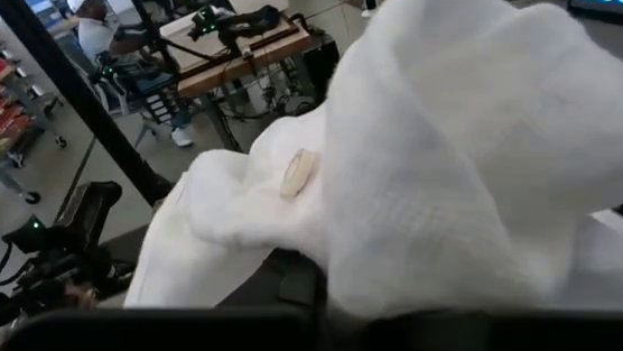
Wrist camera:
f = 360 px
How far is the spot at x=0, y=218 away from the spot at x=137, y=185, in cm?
My estimate is 328.5 cm.
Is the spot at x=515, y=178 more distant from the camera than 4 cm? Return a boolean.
true
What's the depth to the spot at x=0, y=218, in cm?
I'd say 301.9 cm.
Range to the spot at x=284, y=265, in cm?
Looks like 7.2 cm.
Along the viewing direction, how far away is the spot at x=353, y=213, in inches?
2.8 in or so.
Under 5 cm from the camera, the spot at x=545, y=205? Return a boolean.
false
